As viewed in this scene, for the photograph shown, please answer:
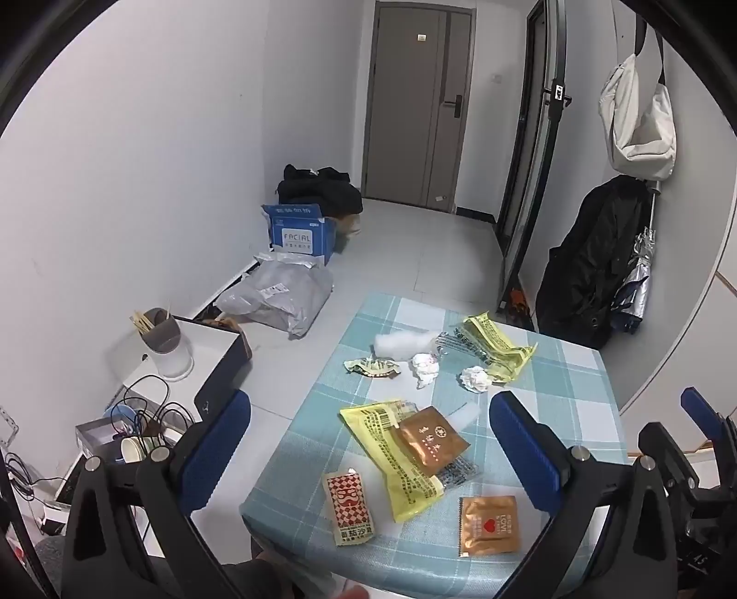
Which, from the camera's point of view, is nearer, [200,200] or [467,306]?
[200,200]

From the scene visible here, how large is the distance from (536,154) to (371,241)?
1134mm

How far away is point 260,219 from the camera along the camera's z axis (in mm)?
1218

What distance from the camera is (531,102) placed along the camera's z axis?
1333 mm

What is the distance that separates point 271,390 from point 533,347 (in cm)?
71.7

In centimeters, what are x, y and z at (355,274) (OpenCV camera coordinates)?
(-6.1, -19.1, 137.3)

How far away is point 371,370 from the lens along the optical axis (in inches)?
13.48

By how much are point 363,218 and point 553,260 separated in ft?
5.120

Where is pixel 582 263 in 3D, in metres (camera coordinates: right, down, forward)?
(0.456, -0.107, 0.473)

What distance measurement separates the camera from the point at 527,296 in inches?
45.31

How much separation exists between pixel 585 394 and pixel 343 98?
7.526 ft

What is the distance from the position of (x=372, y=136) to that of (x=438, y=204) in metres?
0.864

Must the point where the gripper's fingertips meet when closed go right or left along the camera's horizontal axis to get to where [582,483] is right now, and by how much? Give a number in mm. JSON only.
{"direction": "right", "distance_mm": 55}

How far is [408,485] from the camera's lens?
0.219m

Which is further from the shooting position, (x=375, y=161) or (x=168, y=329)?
(x=375, y=161)

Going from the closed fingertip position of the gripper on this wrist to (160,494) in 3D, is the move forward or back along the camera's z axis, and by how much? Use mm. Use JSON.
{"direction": "back", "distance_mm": 86}

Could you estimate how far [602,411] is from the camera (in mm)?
295

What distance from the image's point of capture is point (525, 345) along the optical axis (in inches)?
15.86

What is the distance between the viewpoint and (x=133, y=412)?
53.0 cm

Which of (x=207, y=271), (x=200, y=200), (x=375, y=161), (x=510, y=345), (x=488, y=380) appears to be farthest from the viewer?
(x=375, y=161)

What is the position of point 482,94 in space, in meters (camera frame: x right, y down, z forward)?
(0.942, -1.804, 1.673)

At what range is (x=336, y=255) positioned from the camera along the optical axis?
5.007 ft

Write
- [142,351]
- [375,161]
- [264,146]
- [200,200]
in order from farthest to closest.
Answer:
[375,161] → [264,146] → [200,200] → [142,351]

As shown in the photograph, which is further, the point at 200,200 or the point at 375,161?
the point at 375,161

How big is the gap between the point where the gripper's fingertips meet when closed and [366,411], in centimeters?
16.2

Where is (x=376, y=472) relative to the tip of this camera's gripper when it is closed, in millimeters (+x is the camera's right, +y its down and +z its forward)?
(8, 121, 118)

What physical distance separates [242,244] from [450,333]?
1.034 meters
